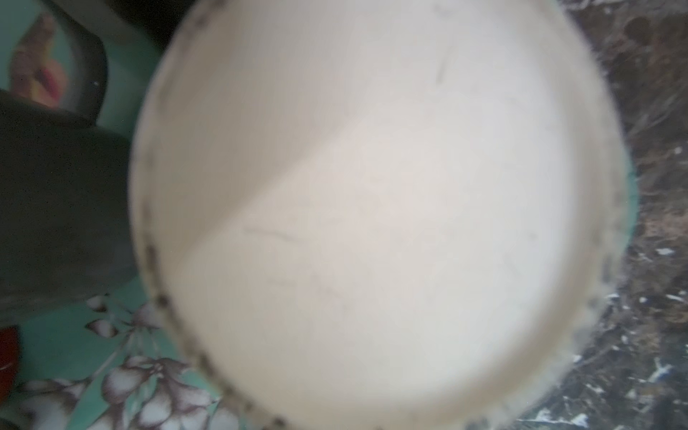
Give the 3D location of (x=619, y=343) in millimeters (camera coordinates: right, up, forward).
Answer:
(166, -71, 143)

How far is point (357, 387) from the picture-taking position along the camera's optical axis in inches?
3.15

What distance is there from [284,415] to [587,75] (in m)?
0.222

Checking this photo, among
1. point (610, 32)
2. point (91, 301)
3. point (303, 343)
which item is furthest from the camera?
point (610, 32)

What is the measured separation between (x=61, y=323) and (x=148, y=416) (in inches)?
2.41

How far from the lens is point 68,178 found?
0.079 metres

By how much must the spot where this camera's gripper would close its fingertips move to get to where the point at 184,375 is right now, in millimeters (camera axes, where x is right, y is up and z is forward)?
(-79, -26, 29)

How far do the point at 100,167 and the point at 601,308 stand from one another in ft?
0.856

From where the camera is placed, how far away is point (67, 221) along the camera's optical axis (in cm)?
7.7

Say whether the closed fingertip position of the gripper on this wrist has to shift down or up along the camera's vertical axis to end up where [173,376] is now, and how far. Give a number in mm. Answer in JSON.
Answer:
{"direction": "down", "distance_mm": 26}

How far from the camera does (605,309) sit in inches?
5.59

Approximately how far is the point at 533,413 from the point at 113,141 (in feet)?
0.843

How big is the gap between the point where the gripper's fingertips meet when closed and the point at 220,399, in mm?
79

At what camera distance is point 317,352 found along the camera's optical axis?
0.082m

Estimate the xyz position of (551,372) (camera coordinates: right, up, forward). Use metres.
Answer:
(0.123, -0.085, 0.140)

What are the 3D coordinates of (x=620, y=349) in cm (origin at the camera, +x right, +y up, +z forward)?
(16.6, -7.4, 14.3)

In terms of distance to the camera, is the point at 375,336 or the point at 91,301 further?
the point at 91,301

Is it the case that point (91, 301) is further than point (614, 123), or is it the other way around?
point (614, 123)

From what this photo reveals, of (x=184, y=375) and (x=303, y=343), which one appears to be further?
(x=184, y=375)

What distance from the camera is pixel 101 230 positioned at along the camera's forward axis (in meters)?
0.090

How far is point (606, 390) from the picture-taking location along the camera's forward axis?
5.62 inches

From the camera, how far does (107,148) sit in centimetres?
10.0

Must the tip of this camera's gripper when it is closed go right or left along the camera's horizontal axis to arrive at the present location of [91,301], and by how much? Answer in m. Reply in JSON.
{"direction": "left", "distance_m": 0.123}

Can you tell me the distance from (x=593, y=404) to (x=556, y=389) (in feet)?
0.082

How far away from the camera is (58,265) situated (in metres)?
0.079

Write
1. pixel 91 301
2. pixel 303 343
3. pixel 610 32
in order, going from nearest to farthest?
pixel 303 343
pixel 91 301
pixel 610 32
